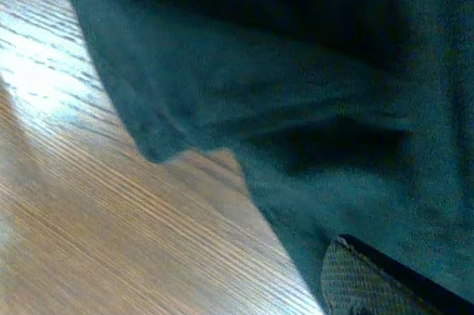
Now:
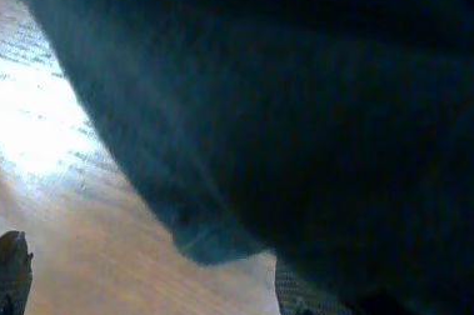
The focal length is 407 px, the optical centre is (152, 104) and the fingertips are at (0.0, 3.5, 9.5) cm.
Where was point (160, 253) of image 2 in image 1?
[145, 179]
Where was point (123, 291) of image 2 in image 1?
[124, 214]
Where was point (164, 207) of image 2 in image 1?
[132, 122]
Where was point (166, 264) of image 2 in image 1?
[149, 190]
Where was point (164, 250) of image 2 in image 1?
[146, 176]
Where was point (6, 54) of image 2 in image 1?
[31, 20]
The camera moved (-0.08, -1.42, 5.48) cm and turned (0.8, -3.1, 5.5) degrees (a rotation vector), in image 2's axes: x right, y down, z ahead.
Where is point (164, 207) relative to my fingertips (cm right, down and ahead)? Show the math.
Match in image 1: (132, 122)
Lens distortion: small
With the camera's turn undone = (132, 122) rotated by (-0.8, 3.1, -5.5) degrees = (156, 128)
Disparity in y = 128 - 207 = -79 px
Pixels from centre = 128 - 104 = 24 px
Depth = (focal length · move down - pixels from centre · move ahead) / disparity = (407 · (-1.42) - 24 · 5.48) / (-79) = (-577.94 - 131.52) / (-79) = -709.46 / (-79) = 9.0 cm
Right of the camera = (x - centre x) · depth / focal length = (164 - 152) · 9.0 / 407 = 0.3 cm
Down from the camera = (y - centre y) · depth / focal length = (207 - 104) · 9.0 / 407 = 2.3 cm
Offset = (right, down, depth) - fingertips = (0.3, 2.3, 9.0) - (0.0, 3.5, 9.5) = (0.3, -1.2, -0.5) cm
Would the fingertips close on that exact spot? maybe
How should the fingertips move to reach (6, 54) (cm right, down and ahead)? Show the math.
Match in image 1: (31, 20)
Lens distortion: small
With the camera's turn undone = (31, 20) rotated by (-0.8, 3.1, -5.5) degrees = (48, 38)
Disparity in x = 48 - 6 = 42 px
Pixels from centre = 48 - 152 = -104 px
Depth = (focal length · move right - pixels from centre · move ahead) / disparity = (407 · (-0.08) - (-104) · 5.48) / 42 = (-32.56 - (-569.92)) / 42 = 537.36 / 42 = 12.8 cm
Right of the camera = (x - centre x) · depth / focal length = (6 - 152) · 12.8 / 407 = -4.6 cm
Down from the camera = (y - centre y) · depth / focal length = (54 - 104) · 12.8 / 407 = -1.6 cm
Offset = (right, down, depth) - fingertips = (-4.6, -1.6, 12.8) - (0.0, 3.5, 9.5) = (-4.6, -5.1, 3.3) cm
Would the fingertips close on that exact spot? no
